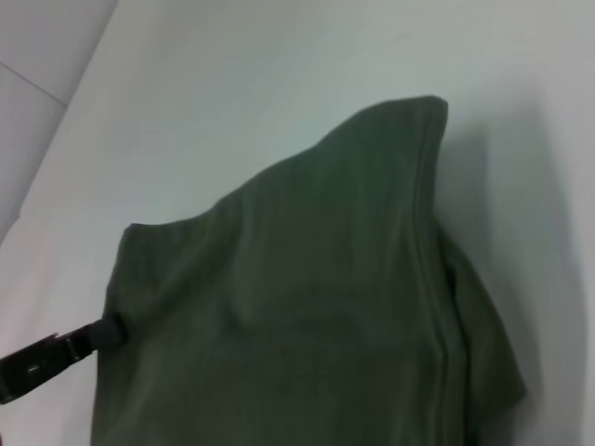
depth of the surface at (515, 33)
Report lengths in m. Digits only.

0.332

Checking: how far is the surface at (456, 20) from my camera right now? Report lengths in m. Digits only.

0.375

If I drew a straight line from the surface at (57, 68) to the surface at (491, 183), how long would it be? Report lengths in m. Digits only.

0.950

Find the distance between the surface at (57, 68) and the camera. Report lengths in m. Digits only.

1.027

Check whether the surface at (117, 242) lies at a greater depth than the surface at (466, 363). True or false?

true

Given 0.38 m, is the surface at (412, 404) nearer the camera than that? True or false?

true

